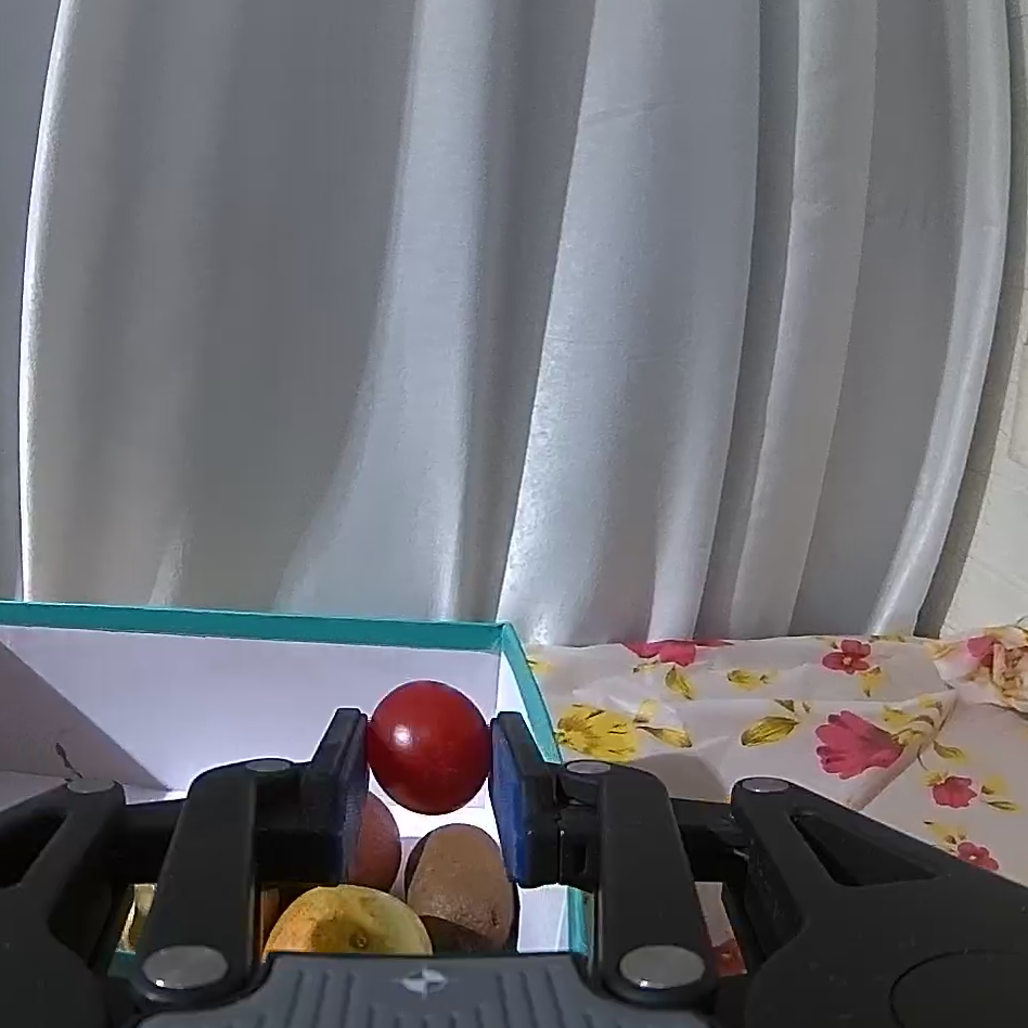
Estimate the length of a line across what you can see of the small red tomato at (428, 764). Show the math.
Real span ~ 2.3 cm
Edges: (428, 681), (428, 813)
Span in the image = 813 - 681 = 132 px
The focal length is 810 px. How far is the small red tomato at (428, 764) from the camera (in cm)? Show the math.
Distance = focal length * real span / span in the image = 810 * 2.3 / 132 = 14.1 cm
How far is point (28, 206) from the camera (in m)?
0.447
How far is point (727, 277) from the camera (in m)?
0.490
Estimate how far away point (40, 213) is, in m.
0.420
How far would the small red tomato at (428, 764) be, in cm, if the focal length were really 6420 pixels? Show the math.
Distance = focal length * real span / span in the image = 6420 * 2.3 / 132 = 111.9 cm
